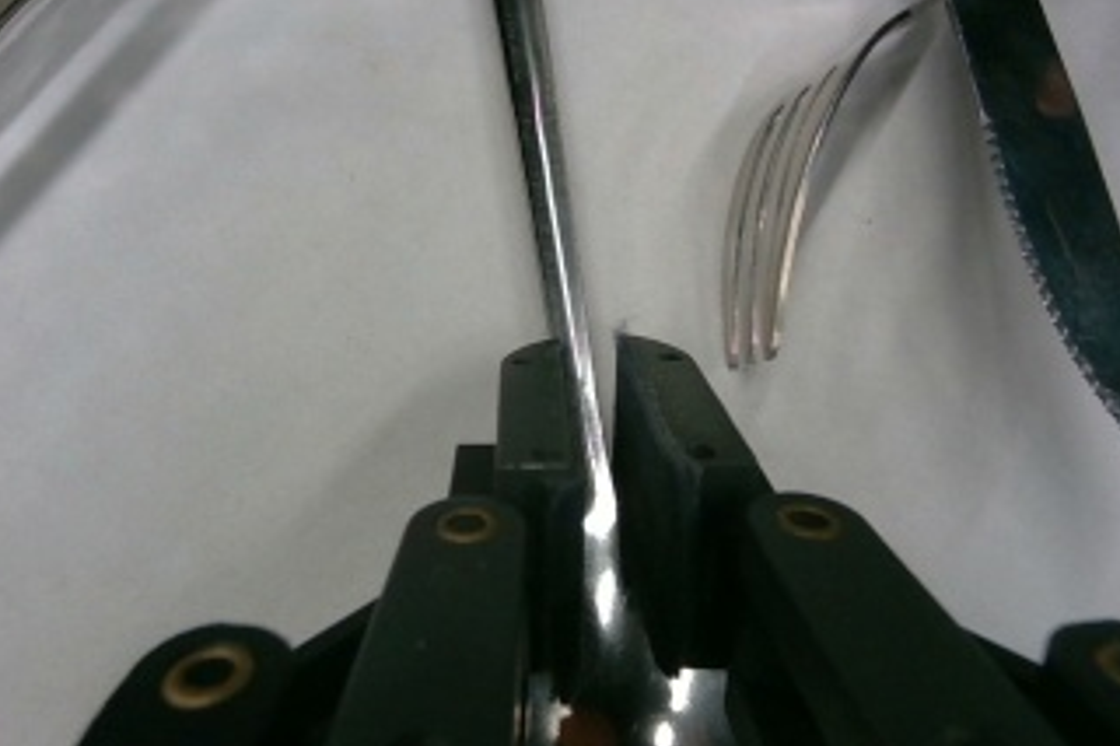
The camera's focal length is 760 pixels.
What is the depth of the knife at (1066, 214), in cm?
10.5
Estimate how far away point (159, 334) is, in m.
0.12
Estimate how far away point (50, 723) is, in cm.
10.2
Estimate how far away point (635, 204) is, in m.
0.12
